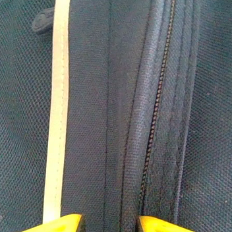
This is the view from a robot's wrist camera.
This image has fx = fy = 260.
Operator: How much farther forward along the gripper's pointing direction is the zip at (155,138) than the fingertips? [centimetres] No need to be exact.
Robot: 1 centimetre
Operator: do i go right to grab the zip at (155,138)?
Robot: Yes
